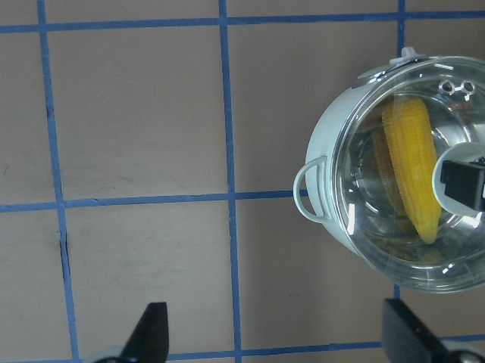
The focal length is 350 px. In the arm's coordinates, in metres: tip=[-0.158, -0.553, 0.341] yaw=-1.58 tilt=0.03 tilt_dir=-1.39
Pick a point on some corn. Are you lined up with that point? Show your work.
Corn: at (405, 116)
Going straight down, the gripper lands at: (247, 199)
Gap right in the picture: about 0.177 m
Gap up in the picture: about 0.107 m
Picture right, in the arm's axes = (cos(yaw), sin(yaw)) = (cos(-1.58), sin(-1.58)) = (-0.009, -1.000)
Picture up, in the arm's axes = (-sin(yaw), cos(yaw)) = (1.000, -0.009)
Move = gap right * picture right + gap up * picture up = 0.177 * (-0.009, -1.000) + 0.107 * (1.000, -0.009) = (0.105, -0.178) m
New position = tip + move = (-0.158, -0.553) + (0.105, -0.178) = (-0.053, -0.731) m
Length of the move = sqrt(0.105^2 + (-0.178)^2) = 0.207 m
Lined up (within 0.02 m)? 0.207 >= 0.02, so no
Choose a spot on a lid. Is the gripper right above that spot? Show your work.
Lid: at (423, 109)
Going straight down, the gripper lands at: (247, 199)
Gap right in the picture: about 0.199 m
Gap up in the picture: about 0.116 m
Picture right, in the arm's axes = (cos(yaw), sin(yaw)) = (cos(-1.58), sin(-1.58)) = (-0.009, -1.000)
Picture up, in the arm's axes = (-sin(yaw), cos(yaw)) = (1.000, -0.009)
Move = gap right * picture right + gap up * picture up = 0.199 * (-0.009, -1.000) + 0.116 * (1.000, -0.009) = (0.114, -0.200) m
New position = tip + move = (-0.158, -0.553) + (0.114, -0.200) = (-0.044, -0.753) m
Length of the move = sqrt(0.114^2 + (-0.200)^2) = 0.230 m
Lined up (within 0.02 m)? 0.230 >= 0.02, so no
